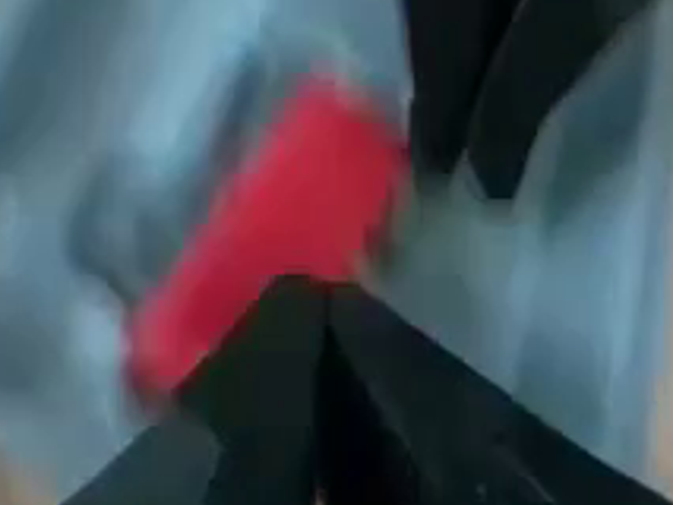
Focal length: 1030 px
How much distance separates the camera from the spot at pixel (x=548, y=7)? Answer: Around 0.121m.
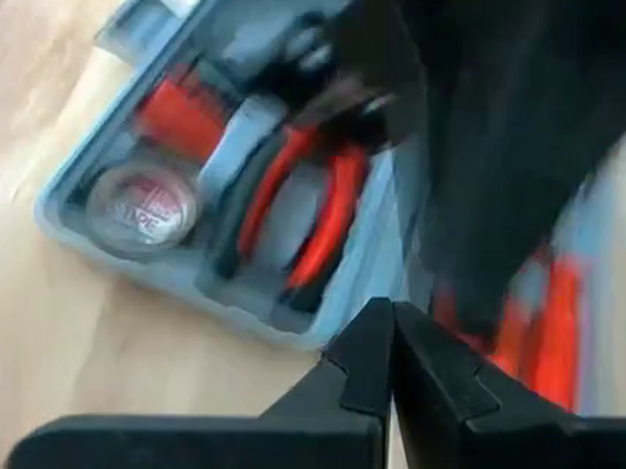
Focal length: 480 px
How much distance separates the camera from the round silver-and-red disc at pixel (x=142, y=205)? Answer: Around 0.193m.
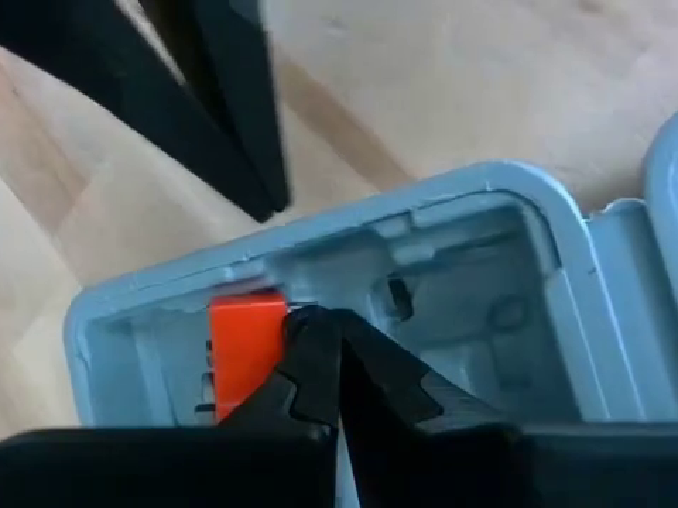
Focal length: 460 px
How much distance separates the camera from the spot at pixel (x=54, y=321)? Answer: Around 0.140m.
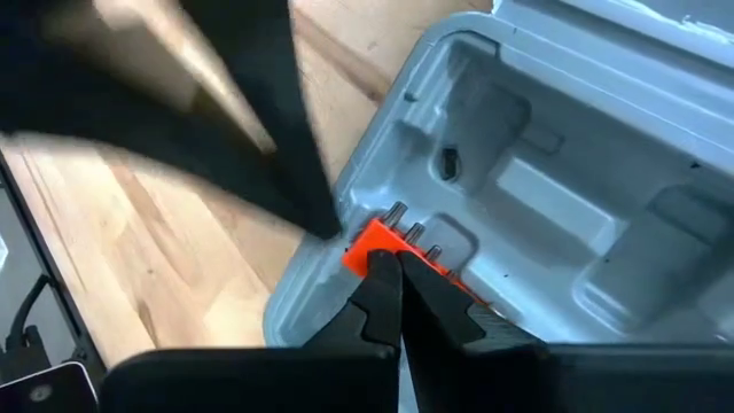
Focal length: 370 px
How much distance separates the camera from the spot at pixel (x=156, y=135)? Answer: Around 0.071m.
